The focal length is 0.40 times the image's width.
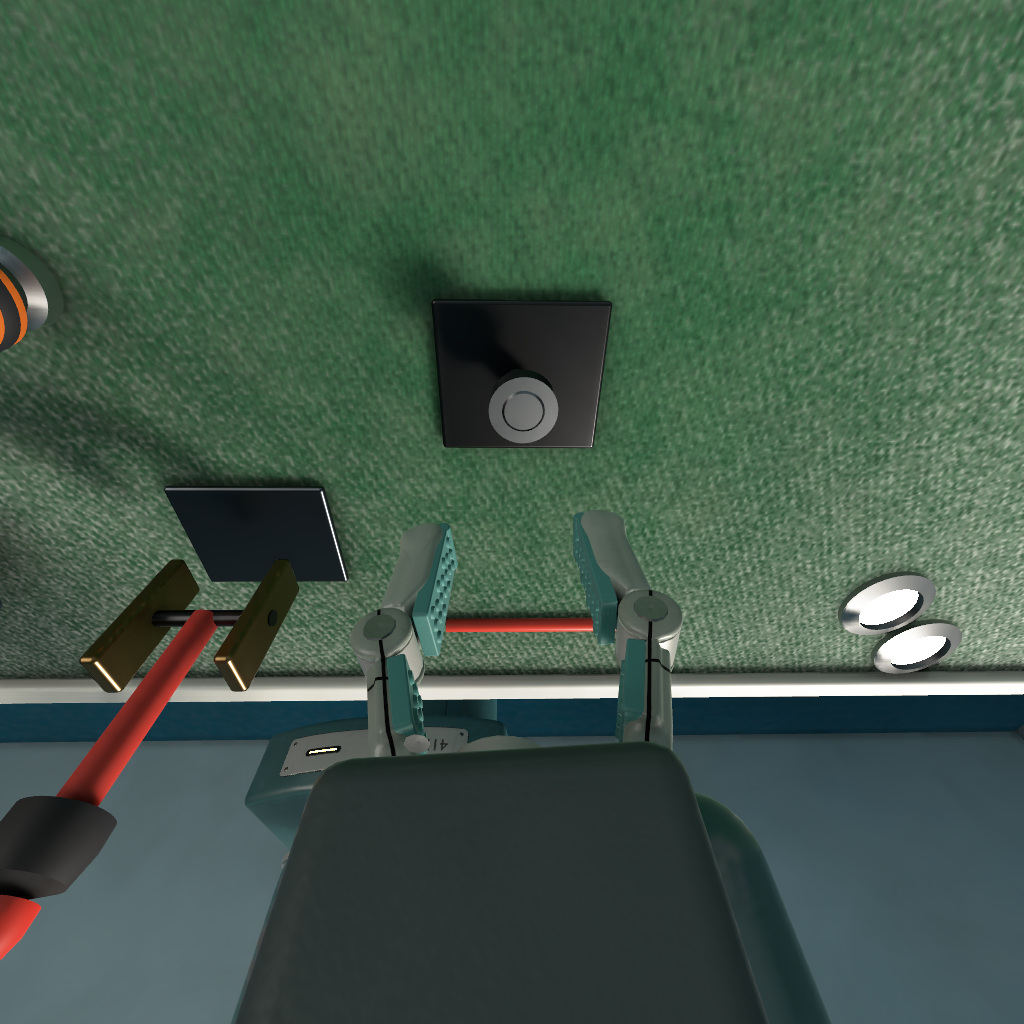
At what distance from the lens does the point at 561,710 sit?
188.8 centimetres

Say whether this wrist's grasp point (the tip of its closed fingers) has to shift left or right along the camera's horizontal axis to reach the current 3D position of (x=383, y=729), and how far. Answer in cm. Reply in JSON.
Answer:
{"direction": "left", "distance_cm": 2.3}

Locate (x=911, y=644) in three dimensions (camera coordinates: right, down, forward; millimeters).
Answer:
(385, 128, 425)

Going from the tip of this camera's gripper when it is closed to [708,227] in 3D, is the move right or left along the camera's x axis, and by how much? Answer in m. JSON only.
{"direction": "right", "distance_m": 0.101}

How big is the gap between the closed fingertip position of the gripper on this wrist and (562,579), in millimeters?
259

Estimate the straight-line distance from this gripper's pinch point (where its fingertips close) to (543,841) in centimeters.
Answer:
8.9

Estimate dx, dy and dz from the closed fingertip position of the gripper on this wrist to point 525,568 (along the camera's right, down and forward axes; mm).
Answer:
(11, 33, 244)

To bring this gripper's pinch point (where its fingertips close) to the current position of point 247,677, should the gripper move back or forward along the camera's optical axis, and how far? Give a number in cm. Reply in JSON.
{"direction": "forward", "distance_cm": 12.4}

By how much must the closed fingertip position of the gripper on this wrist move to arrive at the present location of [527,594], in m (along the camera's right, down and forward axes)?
(0.013, 0.058, 0.262)

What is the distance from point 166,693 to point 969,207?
1.574 feet

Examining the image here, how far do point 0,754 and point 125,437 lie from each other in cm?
277.0

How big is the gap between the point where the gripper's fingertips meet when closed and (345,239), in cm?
20.8

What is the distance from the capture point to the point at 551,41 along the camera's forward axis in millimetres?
189

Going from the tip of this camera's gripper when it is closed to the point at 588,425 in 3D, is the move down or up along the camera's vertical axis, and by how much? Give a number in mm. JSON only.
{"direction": "up", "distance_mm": 69}

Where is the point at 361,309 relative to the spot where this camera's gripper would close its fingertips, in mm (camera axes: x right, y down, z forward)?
(-85, -127, 129)

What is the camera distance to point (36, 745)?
6.383 feet

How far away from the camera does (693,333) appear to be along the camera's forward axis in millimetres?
259

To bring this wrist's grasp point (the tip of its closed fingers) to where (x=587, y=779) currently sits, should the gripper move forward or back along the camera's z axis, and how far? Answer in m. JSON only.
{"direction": "back", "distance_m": 0.085}

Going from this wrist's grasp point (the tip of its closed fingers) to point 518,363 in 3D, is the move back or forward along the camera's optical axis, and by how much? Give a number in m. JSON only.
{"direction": "forward", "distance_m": 0.140}

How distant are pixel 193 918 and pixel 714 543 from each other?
2148 mm
